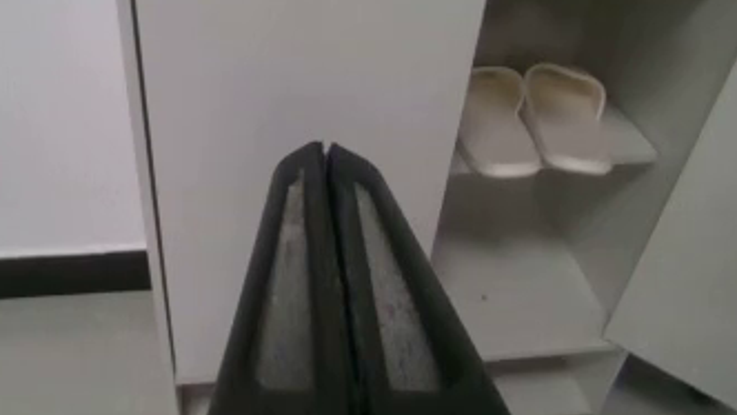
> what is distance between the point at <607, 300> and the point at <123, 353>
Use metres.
A string stretched from the point at <607, 300> to the point at <123, 353> would measure 0.604 m.
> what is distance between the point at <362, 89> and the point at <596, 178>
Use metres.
A string stretched from the point at <362, 89> to the point at <596, 178> would measure 0.442 m.
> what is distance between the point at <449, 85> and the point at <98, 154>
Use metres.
A string stretched from the point at <449, 85> to the point at <98, 154> would measure 0.489 m.
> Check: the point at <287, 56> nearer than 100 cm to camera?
yes
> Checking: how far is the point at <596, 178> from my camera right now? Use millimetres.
Along the camera's viewing axis, the point at <596, 178> is 902 mm out.
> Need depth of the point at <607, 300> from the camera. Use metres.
The z-distance from the camera to the point at <607, 300> is 0.896 m.
